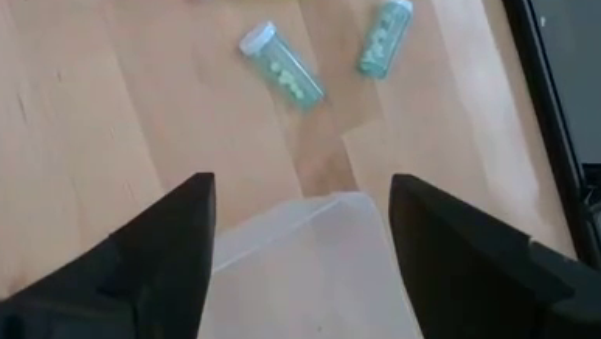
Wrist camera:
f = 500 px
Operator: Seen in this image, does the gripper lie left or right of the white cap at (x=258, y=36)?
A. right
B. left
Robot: A
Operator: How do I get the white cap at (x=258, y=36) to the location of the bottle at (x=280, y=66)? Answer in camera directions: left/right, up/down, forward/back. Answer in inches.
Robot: 0.6 inches right; 0.7 inches down; 0.4 inches forward
